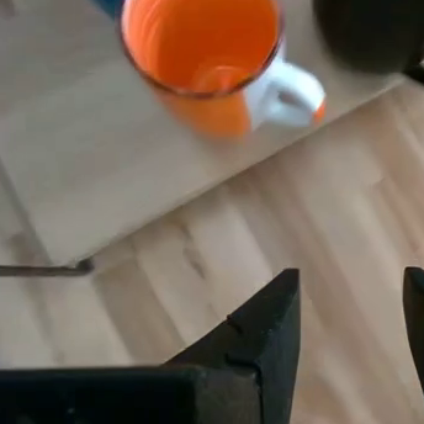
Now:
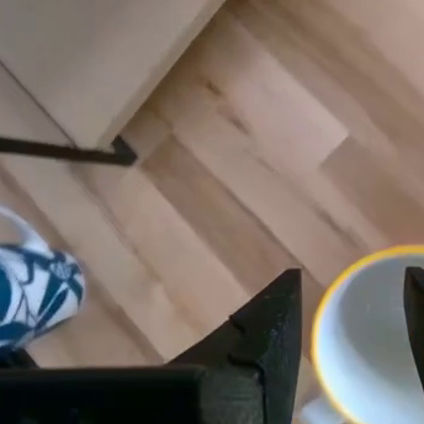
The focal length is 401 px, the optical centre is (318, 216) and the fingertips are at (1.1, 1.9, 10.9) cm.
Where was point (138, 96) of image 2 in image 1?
[125, 231]
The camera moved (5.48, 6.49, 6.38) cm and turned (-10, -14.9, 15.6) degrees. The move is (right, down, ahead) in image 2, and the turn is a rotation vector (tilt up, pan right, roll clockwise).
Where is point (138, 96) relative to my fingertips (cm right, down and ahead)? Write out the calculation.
In image 1: (125, 231)
Lens distortion: small
Without the rotation = (125, 231) rotated by (10, 14.9, -15.6) degrees = (242, 197)
Parallax in x = 242 - 138 = 104 px
Pixels from centre = 242 - 318 = -76 px
Depth = (focal length * move right - pixels from centre * move ahead) / parallax = (401 * 5.48 - (-76) * 6.38) / 104 = (2197.48 - (-484.88)) / 104 = 2682.36 / 104 = 25.8 cm
Right of the camera = (x - centre x) * depth / focal length = (138 - 318) * 25.8 / 401 = -11.6 cm
Down from the camera = (y - centre y) * depth / focal length = (96 - 216) * 25.8 / 401 = -7.7 cm
Offset = (right, down, depth) - fingertips = (-11.6, -7.7, 25.8) - (1.1, 1.9, 10.9) = (-12.7, -9.6, 14.9) cm
Would closing now pinch that exact spot? no
